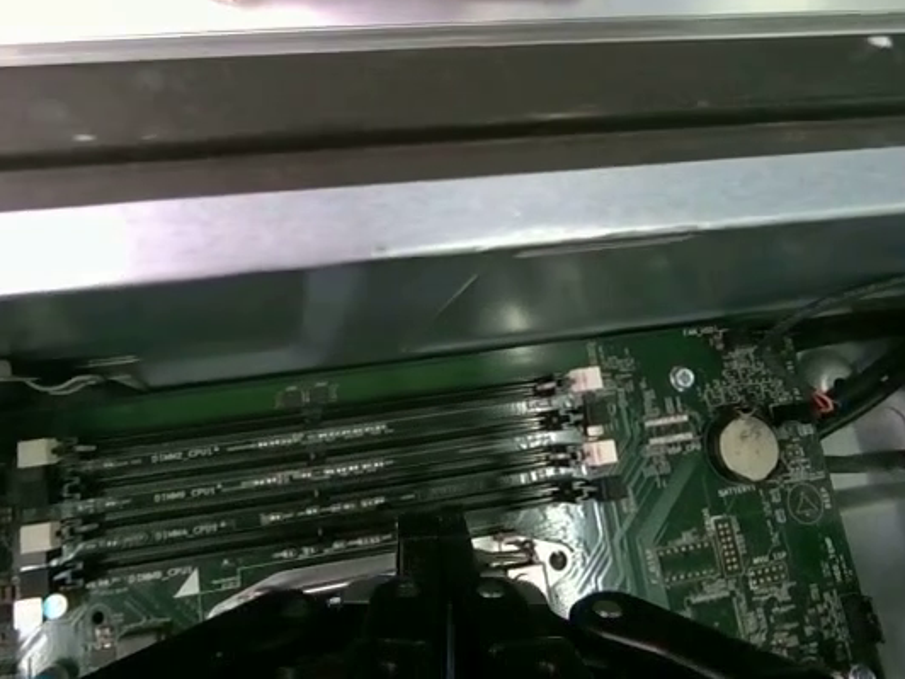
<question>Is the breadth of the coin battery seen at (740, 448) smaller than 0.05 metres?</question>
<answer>Yes</answer>
